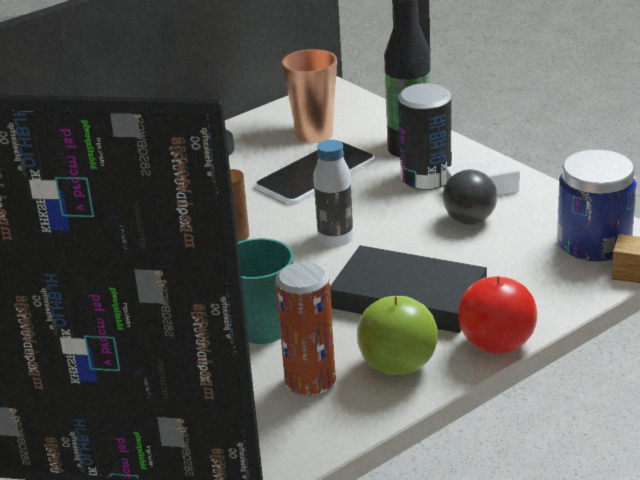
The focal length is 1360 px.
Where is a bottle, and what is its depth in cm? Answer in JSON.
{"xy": [333, 195], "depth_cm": 159.0}
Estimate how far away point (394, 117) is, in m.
1.781
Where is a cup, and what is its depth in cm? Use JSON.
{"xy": [311, 93], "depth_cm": 180.9}
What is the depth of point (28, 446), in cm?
113.2
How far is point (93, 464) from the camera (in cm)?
113.0
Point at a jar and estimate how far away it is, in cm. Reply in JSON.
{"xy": [595, 203], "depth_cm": 152.1}
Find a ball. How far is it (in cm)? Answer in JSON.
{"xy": [470, 196], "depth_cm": 161.1}
